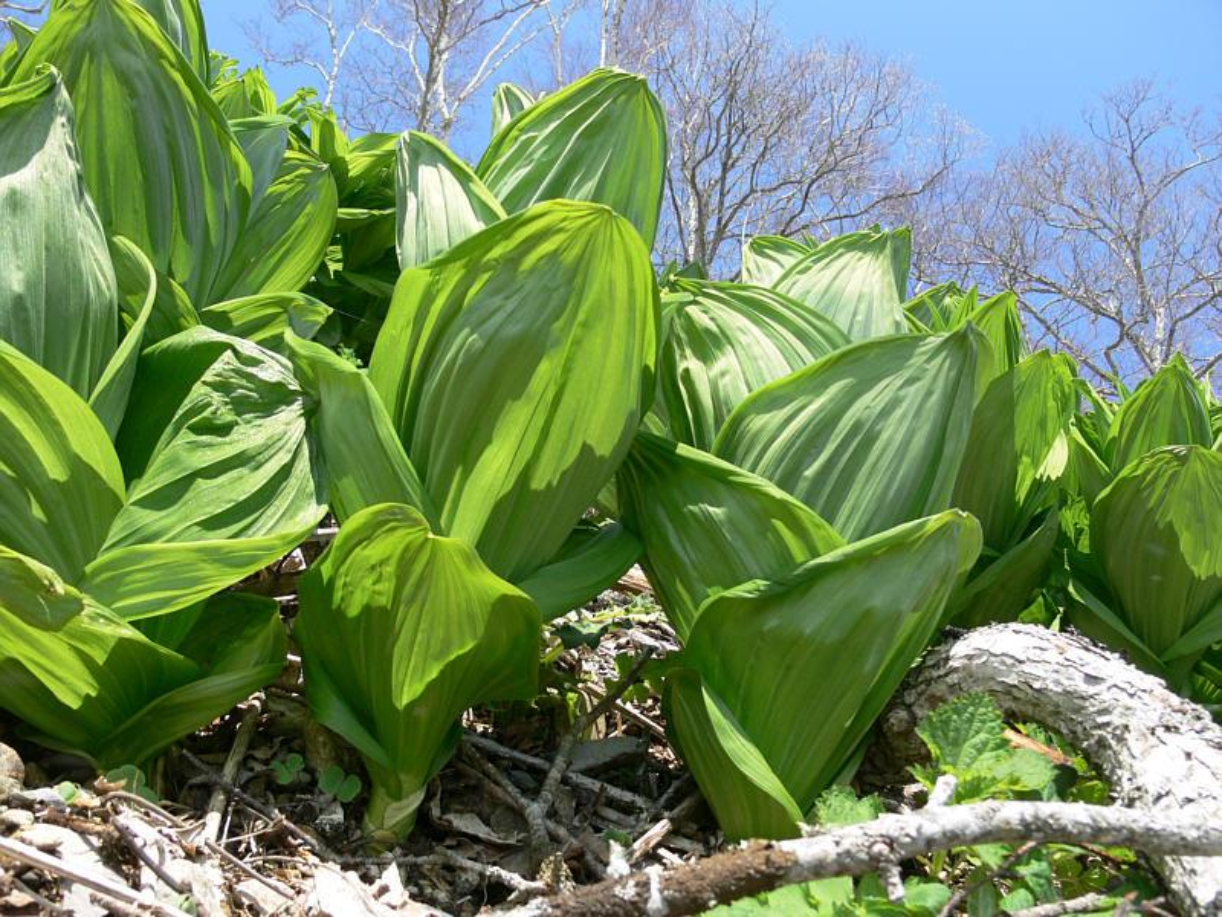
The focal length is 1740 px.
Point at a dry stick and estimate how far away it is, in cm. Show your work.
Pixel: (567, 755)
Edge pixels: (530, 858), (646, 647)
Apparent size = √((646 - 530)² + (858 - 647)²) = 241 px
Actual size ≈ 17.6 cm
Depth = focal length × actual size / apparent size = 1740 × 17.6 / 241 = 127.1 cm
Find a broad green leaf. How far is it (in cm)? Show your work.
Pixel: (523, 373)
Edge pixels: (480, 554), (565, 202)
Apparent size = √((565 - 480)² + (554 - 202)²) = 362 px
Actual size ≈ 24.2 cm
Depth = focal length × actual size / apparent size = 1740 × 24.2 / 362 = 116.3 cm
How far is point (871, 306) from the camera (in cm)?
136.0
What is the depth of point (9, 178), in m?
1.202
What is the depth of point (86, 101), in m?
1.291
